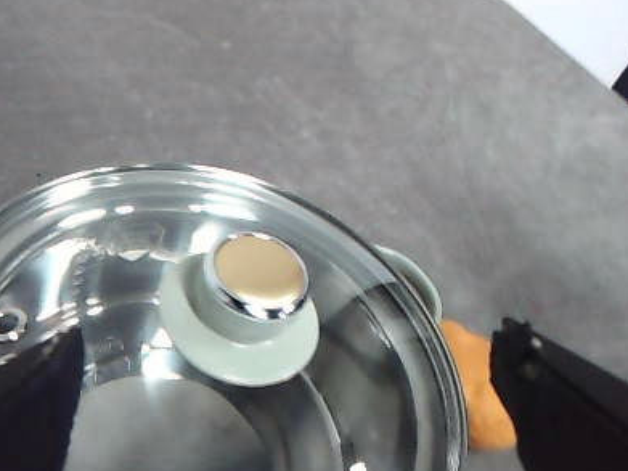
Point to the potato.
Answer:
[482,396]

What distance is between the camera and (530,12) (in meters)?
1.308

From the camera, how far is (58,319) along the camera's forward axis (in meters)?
0.363

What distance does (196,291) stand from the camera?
0.298m

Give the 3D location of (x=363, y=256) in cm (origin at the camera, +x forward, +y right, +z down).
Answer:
(42.3, 2.9, 1.2)

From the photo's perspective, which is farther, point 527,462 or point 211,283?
point 211,283

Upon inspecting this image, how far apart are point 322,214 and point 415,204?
0.948 ft

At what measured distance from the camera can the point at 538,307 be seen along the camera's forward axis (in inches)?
26.06

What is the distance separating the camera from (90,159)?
1.913ft

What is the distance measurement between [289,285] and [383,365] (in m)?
0.124

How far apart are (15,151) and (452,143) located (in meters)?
0.458

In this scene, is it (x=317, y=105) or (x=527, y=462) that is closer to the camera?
(x=527, y=462)

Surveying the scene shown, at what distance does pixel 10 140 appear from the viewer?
1.856ft

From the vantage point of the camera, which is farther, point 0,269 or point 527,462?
point 0,269

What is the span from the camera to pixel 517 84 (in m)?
0.973

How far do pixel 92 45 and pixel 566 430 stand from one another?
26.36 inches

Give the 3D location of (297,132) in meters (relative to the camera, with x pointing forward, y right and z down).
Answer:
(0.717, -0.016, -0.102)

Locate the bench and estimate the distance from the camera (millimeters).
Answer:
(248,71), 762 millimeters

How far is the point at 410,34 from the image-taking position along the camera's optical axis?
0.965 meters
